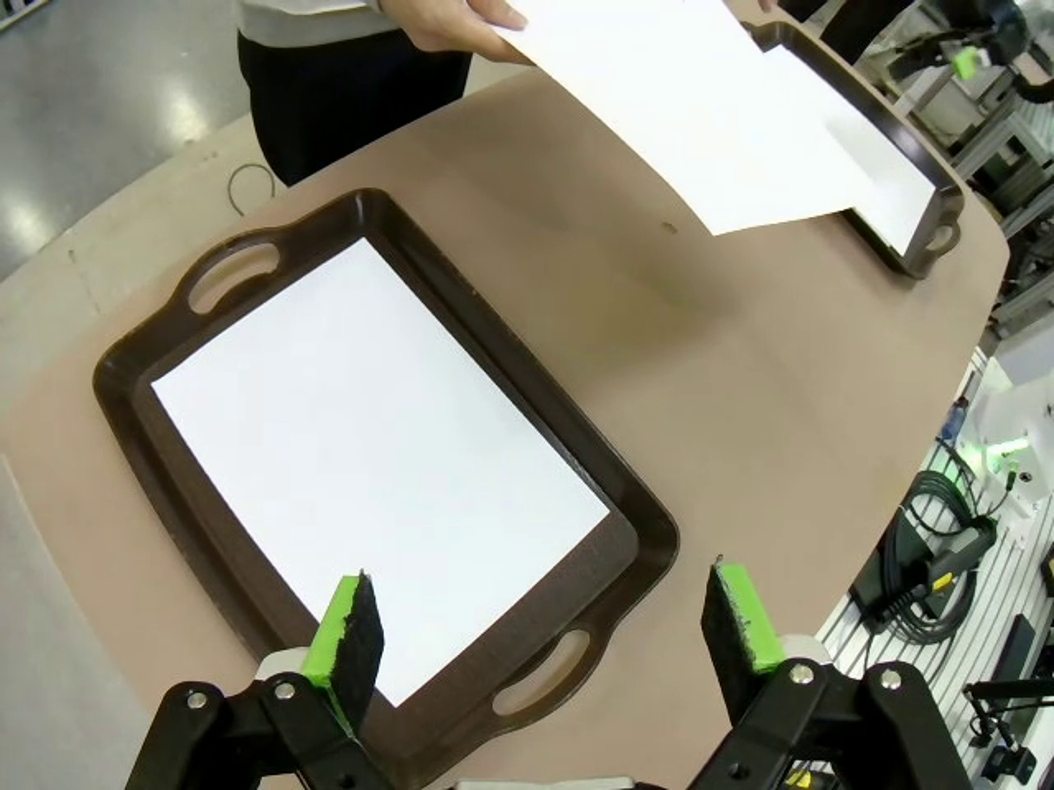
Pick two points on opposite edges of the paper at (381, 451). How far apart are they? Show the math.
True size ≈ 20.8 cm
Opposite edges: (266, 554), (477, 367)
Size in the image = √((477 - 266)² + (554 - 367)²) = 282 px
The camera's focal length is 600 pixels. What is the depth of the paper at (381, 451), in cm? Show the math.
Depth = focal length · true size / size in the image = 600 · 20.8 / 282 = 44.3 cm
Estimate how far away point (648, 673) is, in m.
0.411
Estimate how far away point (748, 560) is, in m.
0.457
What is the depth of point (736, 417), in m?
0.496
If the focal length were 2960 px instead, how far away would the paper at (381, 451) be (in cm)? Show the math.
Depth = focal length · true size / size in the image = 2960 · 20.8 / 282 = 218.3 cm
